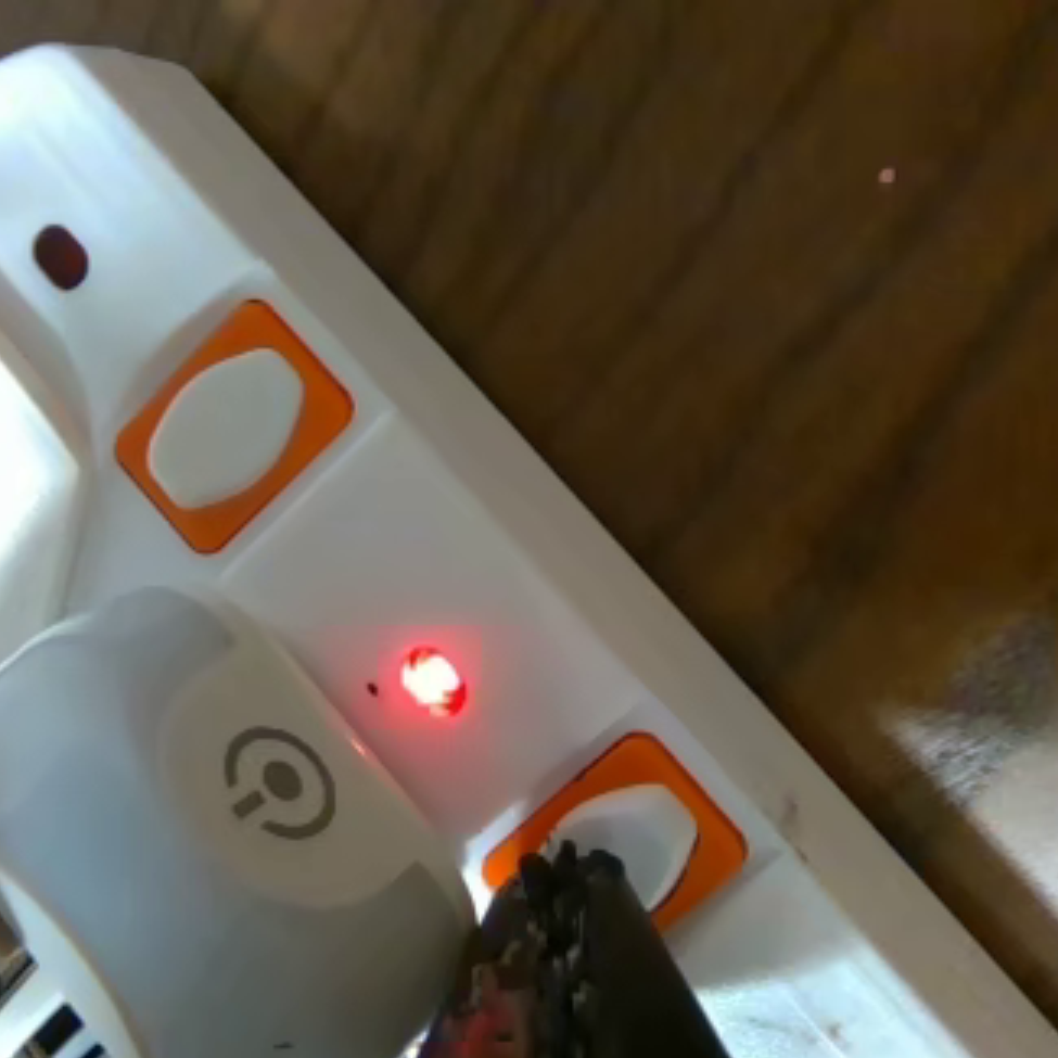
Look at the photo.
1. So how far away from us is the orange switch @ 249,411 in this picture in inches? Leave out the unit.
3.9
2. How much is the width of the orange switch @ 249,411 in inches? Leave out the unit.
0.8
